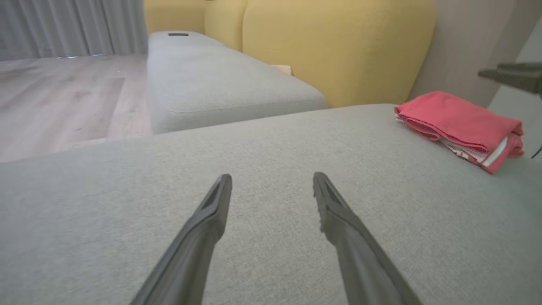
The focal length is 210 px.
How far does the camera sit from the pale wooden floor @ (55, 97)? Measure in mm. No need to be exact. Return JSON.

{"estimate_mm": 1410}

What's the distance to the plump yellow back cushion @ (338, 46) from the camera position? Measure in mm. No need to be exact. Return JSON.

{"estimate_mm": 693}

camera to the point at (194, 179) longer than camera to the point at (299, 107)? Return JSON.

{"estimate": false}

